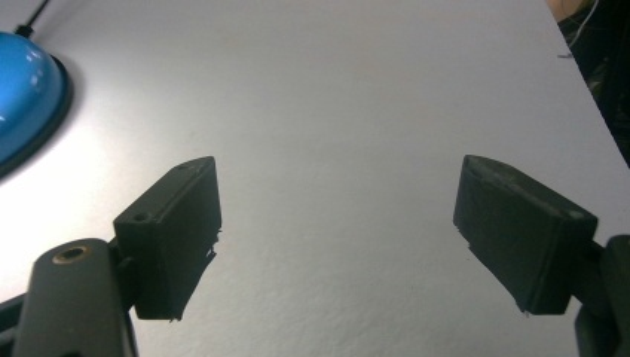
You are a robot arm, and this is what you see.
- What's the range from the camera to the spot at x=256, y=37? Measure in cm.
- 25.9 cm
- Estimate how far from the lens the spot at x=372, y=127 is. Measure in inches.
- 7.8 in
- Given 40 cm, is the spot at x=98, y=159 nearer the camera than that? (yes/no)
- yes
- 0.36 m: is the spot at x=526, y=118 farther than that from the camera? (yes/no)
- no
